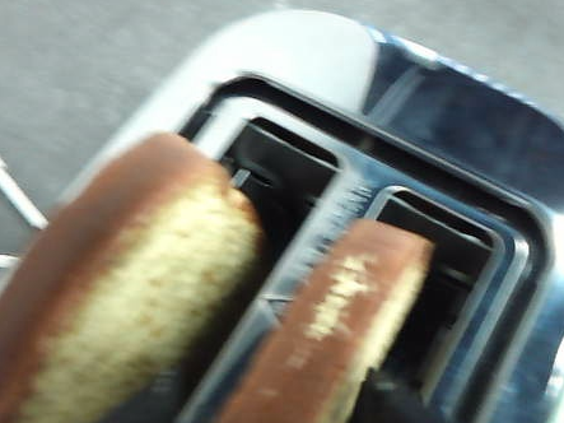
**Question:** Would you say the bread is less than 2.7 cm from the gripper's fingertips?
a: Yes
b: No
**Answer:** a

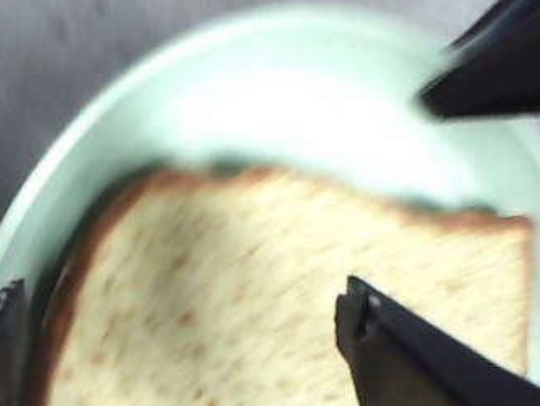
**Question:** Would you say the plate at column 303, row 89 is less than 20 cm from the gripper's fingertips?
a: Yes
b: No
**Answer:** a

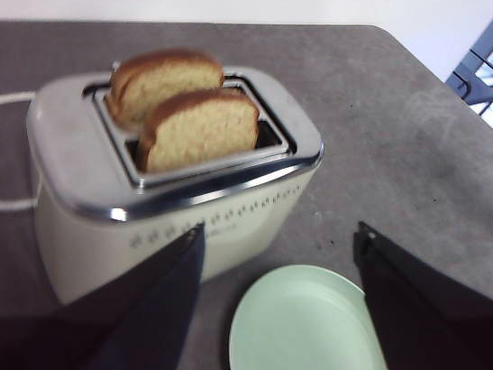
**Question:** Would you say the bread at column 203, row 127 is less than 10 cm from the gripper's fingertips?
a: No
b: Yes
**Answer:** a

